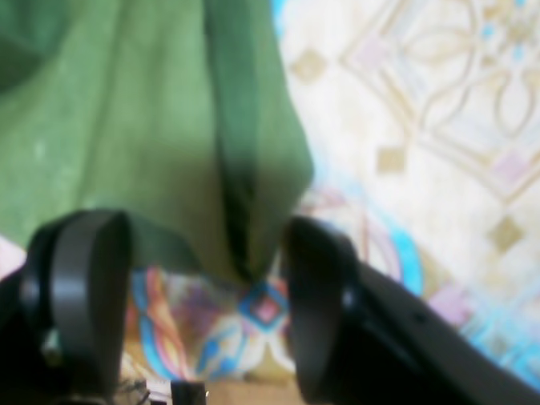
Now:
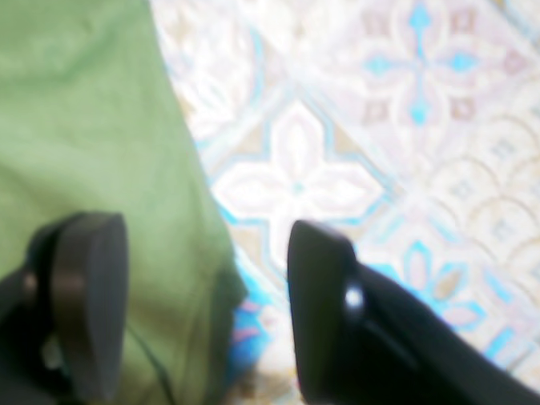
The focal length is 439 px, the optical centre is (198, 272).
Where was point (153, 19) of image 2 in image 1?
out of view
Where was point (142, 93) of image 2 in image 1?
out of view
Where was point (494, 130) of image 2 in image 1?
out of view
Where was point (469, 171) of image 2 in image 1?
out of view
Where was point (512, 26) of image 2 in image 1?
out of view
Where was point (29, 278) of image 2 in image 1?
on the gripper
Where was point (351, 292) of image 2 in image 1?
on the gripper
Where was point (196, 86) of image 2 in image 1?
out of view
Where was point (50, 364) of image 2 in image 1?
on the gripper
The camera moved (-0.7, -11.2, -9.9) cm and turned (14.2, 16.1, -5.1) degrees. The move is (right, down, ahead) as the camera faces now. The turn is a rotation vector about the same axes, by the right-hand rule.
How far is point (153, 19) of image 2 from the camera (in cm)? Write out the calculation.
Match in image 1: out of view, so can't triangulate
Depth by eye ≈ 23.1 cm
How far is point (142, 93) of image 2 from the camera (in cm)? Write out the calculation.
Match in image 1: out of view, so can't triangulate
Depth by eye ≈ 23.1 cm
